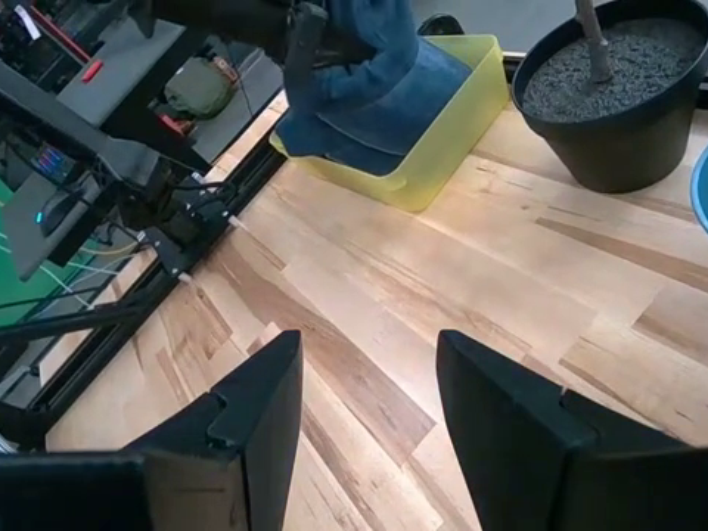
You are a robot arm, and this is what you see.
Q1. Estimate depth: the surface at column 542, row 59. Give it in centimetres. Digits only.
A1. 38.1

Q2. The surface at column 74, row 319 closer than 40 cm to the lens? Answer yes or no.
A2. no

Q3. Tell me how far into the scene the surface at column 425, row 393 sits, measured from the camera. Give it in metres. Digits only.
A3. 0.379

